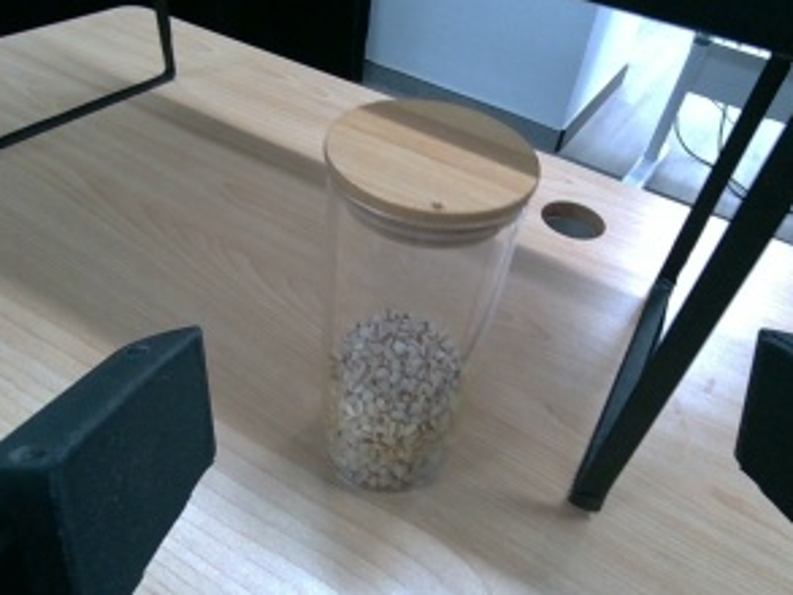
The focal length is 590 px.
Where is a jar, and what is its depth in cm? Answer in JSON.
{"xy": [431, 169], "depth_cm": 17.6}
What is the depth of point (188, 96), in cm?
51.5
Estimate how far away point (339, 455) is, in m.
0.264
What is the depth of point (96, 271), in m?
0.346
